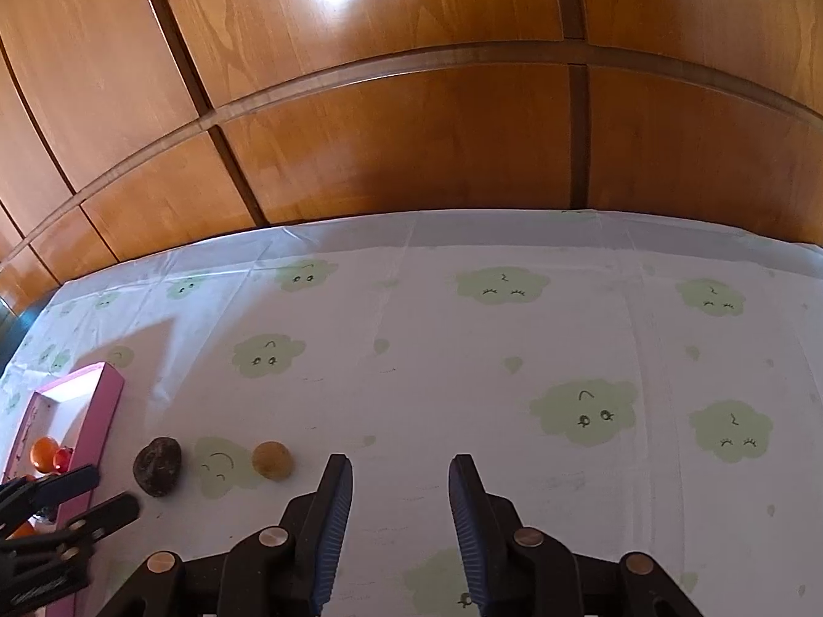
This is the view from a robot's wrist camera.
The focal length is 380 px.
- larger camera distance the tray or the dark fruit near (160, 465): The tray
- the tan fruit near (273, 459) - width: 28 millimeters
